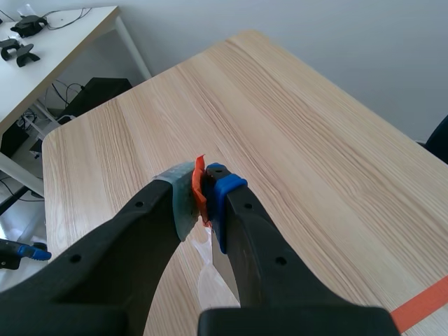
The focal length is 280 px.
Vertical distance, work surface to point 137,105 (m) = 0.000
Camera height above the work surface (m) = 0.382
